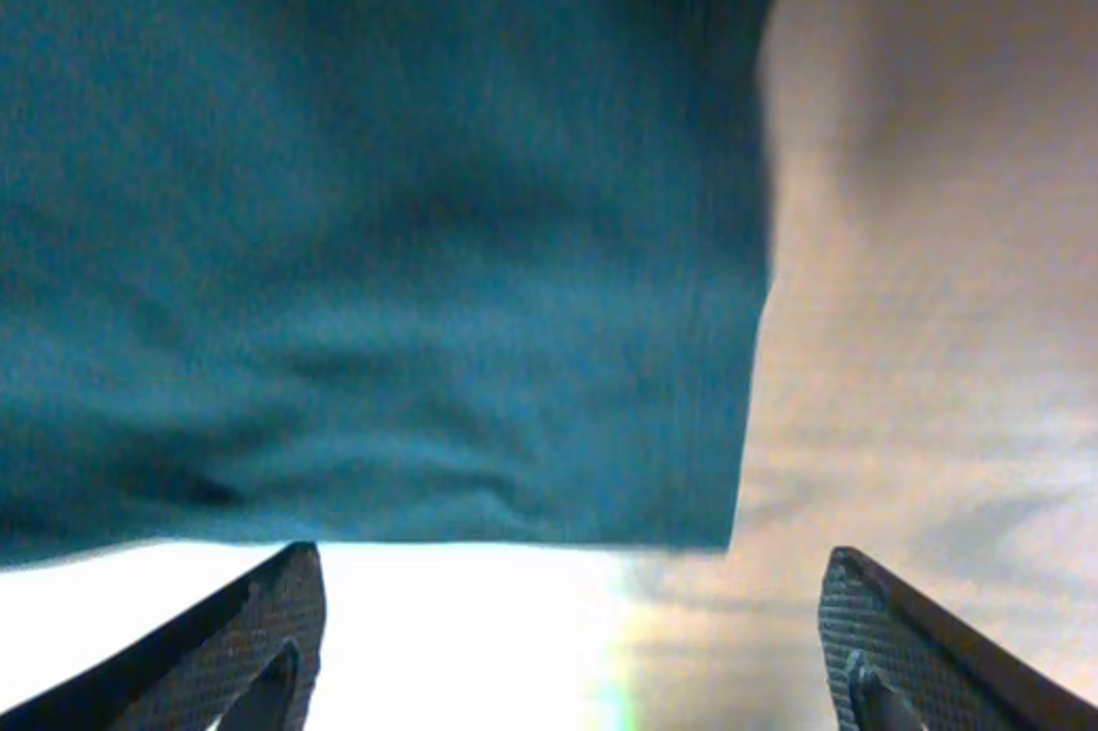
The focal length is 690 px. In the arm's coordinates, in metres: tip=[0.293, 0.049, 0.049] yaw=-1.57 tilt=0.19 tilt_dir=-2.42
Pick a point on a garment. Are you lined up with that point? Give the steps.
Garment: at (336, 226)
Going straight down, the gripper lands at: (536, 352)
Gap right in the image ≈ -0.038 m
Gap up in the image ≈ 0.030 m
Image right, in the arm's axes = (cos(yaw), sin(yaw)) = (cos(-1.57), sin(-1.57)) = (0.001, -1.000)
Image up, in the arm's axes = (-sin(yaw), cos(yaw)) = (1.000, 0.001)
Move = gap right · image right + gap up · image up = -0.038 · (0.001, -1.000) + 0.030 · (1.000, 0.001) = (0.030, 0.038) m
New position = tip + move = (0.293, 0.049) + (0.030, 0.038) = (0.323, 0.087) m
Distance to move = √(0.030² + 0.038²) = 0.048 m
Lined up (within 0.02 m)? 0.048 ≥ 0.02, so no
